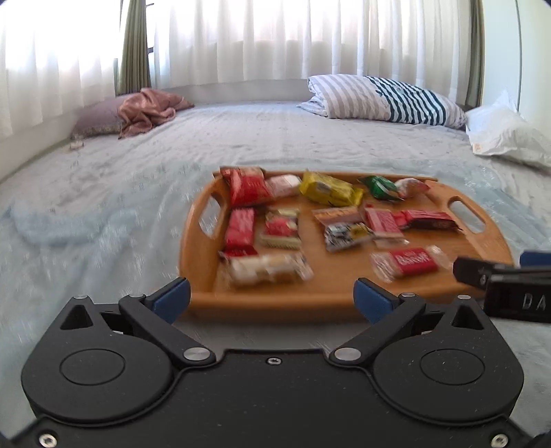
farther from lens, point (124, 233) or point (459, 74):
point (459, 74)
point (198, 310)/point (126, 360) closer to camera:
point (126, 360)
sensor-to-point (398, 130) distance (m):
0.894
